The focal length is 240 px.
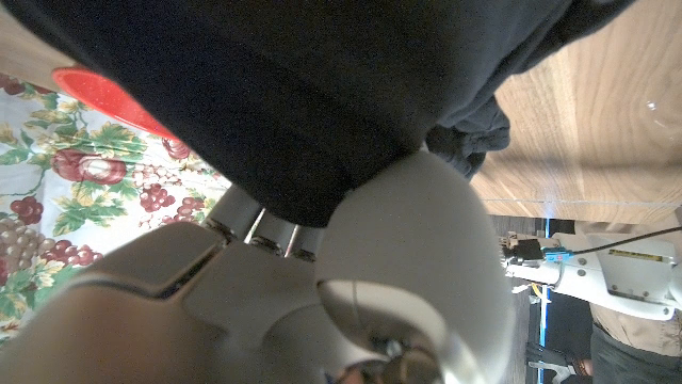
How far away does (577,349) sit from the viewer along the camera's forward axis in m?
1.29

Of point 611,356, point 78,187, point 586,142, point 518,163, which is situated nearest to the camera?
point 586,142

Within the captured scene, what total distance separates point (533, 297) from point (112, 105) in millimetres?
2111

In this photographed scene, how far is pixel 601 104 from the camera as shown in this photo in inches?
8.02

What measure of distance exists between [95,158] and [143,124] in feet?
0.76

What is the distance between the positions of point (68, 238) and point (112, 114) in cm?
28.5

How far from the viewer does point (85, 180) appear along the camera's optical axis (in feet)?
1.43

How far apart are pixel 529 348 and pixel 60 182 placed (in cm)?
219.8

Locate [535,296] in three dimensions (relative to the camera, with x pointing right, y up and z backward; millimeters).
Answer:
(1288, -586, -1527)

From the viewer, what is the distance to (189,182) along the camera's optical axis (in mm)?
569

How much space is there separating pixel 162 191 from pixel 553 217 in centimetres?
99.7

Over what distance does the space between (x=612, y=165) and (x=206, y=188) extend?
74.5 centimetres

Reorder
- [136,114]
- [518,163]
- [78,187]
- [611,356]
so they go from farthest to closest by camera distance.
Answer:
[611,356]
[78,187]
[518,163]
[136,114]

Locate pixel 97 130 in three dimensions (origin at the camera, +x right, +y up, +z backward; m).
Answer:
(-0.452, 0.117, -0.447)

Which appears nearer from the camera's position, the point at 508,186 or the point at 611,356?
the point at 508,186

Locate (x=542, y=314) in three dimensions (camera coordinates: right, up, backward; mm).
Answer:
(1289, -670, -1472)

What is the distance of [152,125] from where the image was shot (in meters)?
0.33

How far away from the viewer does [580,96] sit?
0.20 metres

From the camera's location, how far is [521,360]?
1.50 metres

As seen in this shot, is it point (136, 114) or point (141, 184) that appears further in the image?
point (141, 184)

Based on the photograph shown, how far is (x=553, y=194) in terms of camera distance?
1.538 feet

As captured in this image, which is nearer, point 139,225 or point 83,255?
point 83,255

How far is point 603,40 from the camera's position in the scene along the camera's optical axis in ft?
0.49
